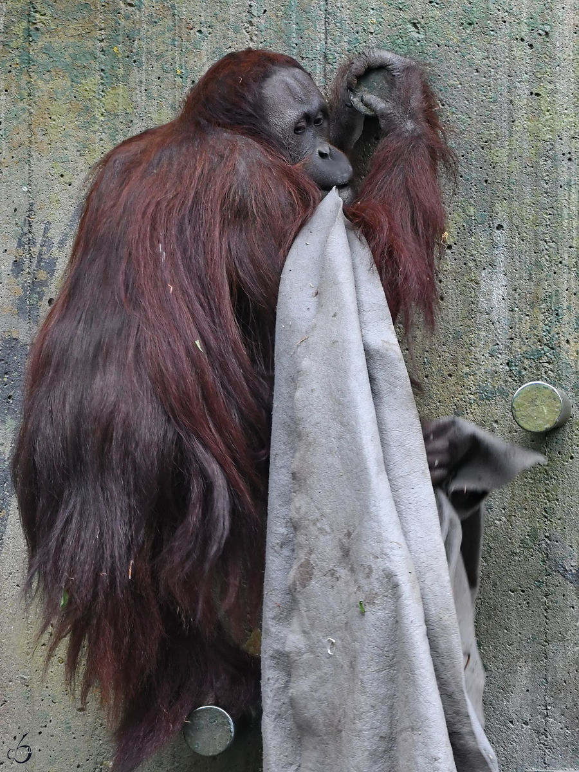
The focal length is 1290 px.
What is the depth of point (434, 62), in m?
1.884
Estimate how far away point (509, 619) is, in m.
1.818
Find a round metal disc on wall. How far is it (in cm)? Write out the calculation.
Position in the image: (540, 406)
Edge pixels: (511, 404), (570, 409)
Span in pixels = sqrt((570 - 511)**2 + (409 - 404)**2) = 59 px
Actual span ~ 8.0 cm
Depth = focal length * actual span / span in pixels = 1290 * 8.0 / 59 = 174.9 cm
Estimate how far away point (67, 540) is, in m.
1.562
